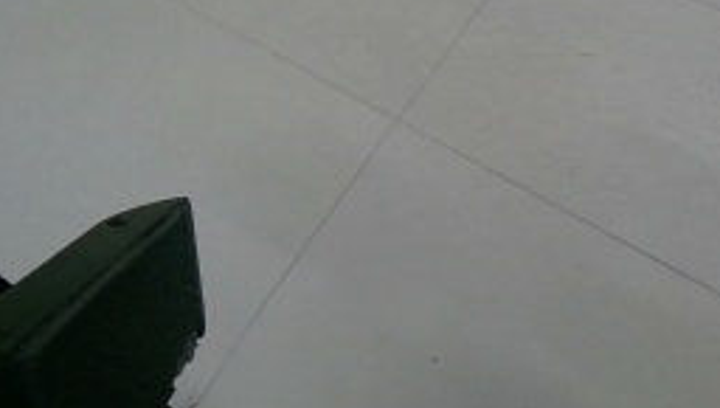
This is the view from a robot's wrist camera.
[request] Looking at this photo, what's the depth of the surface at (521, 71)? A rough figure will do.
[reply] about 20cm
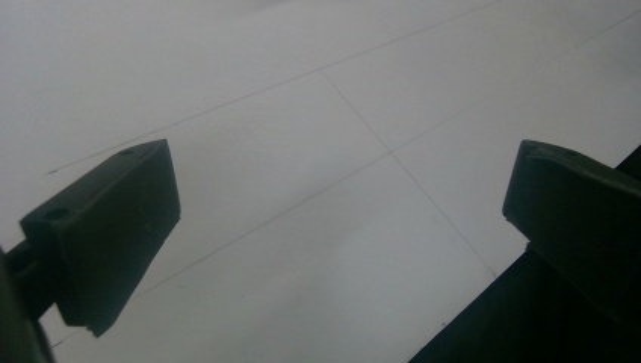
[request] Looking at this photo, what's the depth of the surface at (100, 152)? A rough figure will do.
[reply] about 20cm
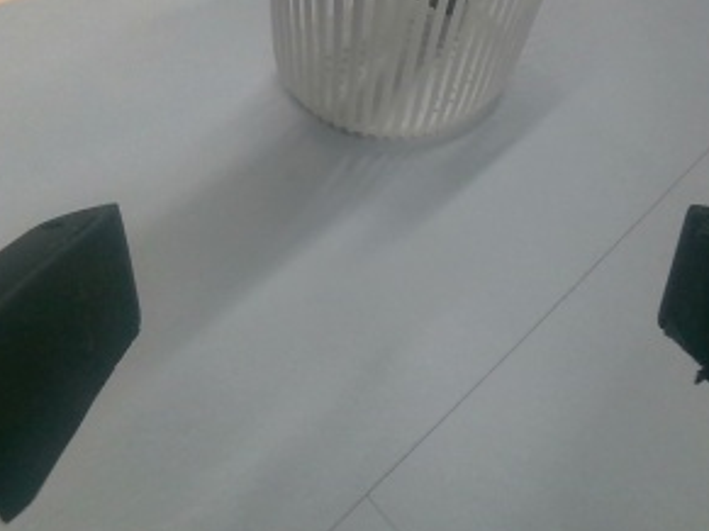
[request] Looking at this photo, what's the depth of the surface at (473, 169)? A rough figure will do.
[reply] about 25cm
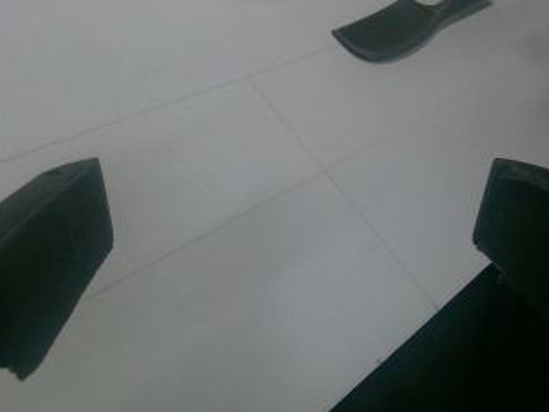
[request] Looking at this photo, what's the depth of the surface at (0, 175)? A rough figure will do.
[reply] about 19cm
